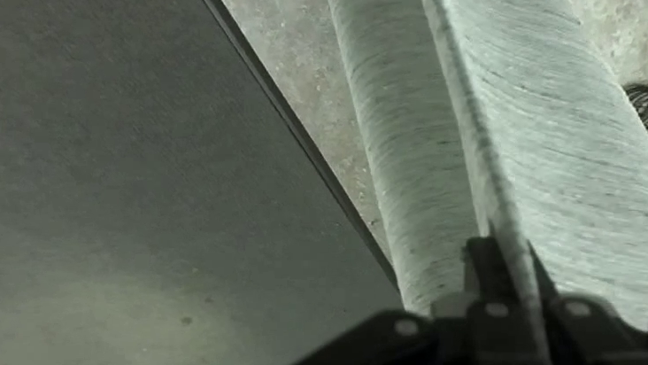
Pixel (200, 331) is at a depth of 247 centimeters.
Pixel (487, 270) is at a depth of 15 centimeters.
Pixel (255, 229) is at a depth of 204 centimeters.
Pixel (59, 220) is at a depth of 191 centimeters.
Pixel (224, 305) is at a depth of 235 centimeters.
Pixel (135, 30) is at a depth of 148 centimeters.
